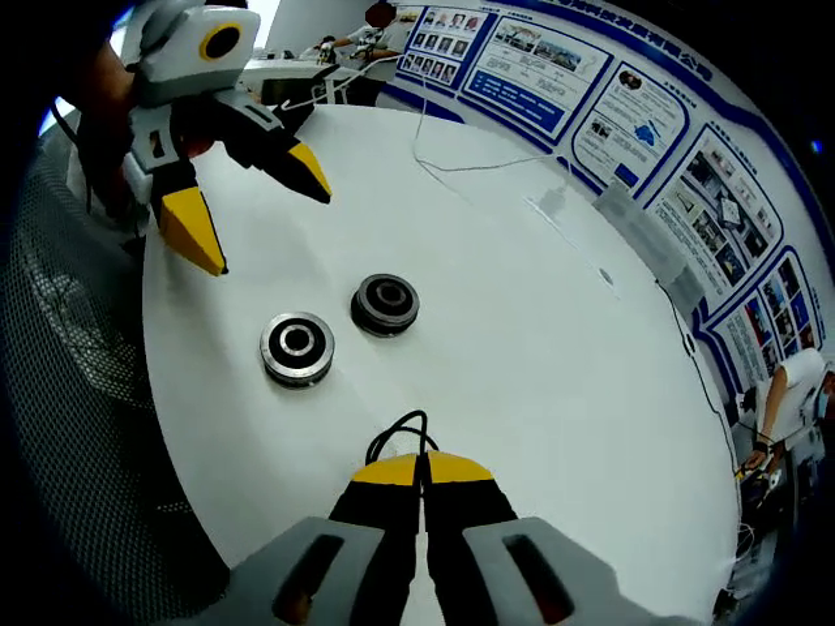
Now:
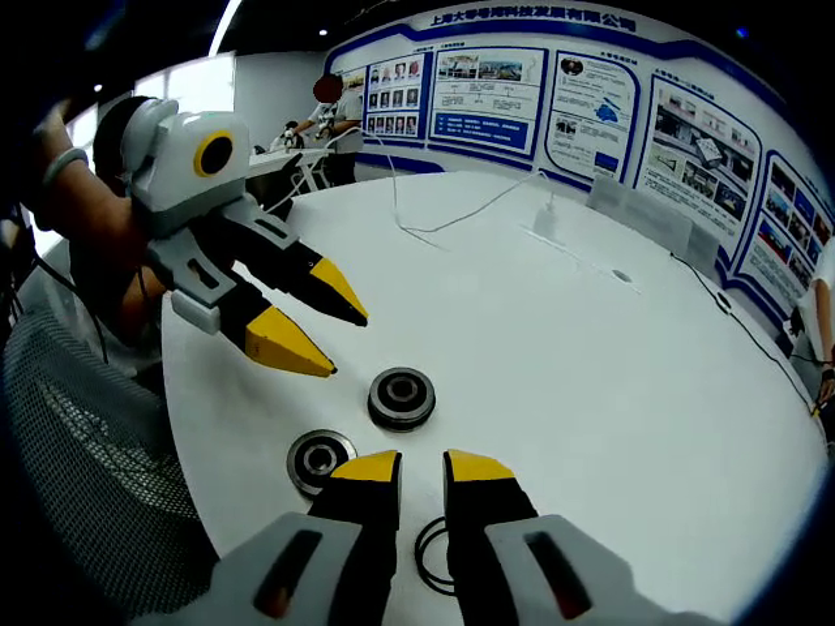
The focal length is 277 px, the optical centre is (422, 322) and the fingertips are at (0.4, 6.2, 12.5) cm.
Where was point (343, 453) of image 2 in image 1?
[322, 339]
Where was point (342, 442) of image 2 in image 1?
[322, 328]
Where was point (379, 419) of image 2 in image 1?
[360, 315]
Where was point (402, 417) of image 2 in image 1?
[384, 319]
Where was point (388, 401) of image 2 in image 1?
[374, 300]
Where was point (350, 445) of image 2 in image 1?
[329, 334]
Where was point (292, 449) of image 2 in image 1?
[271, 325]
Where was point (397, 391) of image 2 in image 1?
[385, 294]
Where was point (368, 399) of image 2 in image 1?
[354, 296]
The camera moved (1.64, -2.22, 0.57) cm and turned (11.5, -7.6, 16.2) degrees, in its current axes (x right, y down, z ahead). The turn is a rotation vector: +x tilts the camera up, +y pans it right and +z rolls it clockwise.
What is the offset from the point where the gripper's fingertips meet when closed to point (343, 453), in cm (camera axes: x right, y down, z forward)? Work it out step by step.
Match in image 1: (322, 339)
Lens distortion: too large to triangulate
Estimated depth: about 13.3 cm
Right of the camera: about -4.2 cm
Down from the camera: about 7.1 cm
Offset = (right, down, depth) - fingertips = (-4.2, 7.1, 13.3) - (0.4, 6.2, 12.5) = (-4.6, 0.9, 0.8) cm
If I closed now, would that point be between the fingertips? maybe
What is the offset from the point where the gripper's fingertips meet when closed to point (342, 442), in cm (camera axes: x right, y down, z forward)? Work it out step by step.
Match in image 1: (322, 328)
Lens distortion: too large to triangulate
Estimated depth: about 13.8 cm
Right of the camera: about -4.4 cm
Down from the camera: about 6.7 cm
Offset = (right, down, depth) - fingertips = (-4.4, 6.7, 13.8) - (0.4, 6.2, 12.5) = (-4.8, 0.5, 1.3) cm
If I closed now, would that point be between the fingertips? maybe
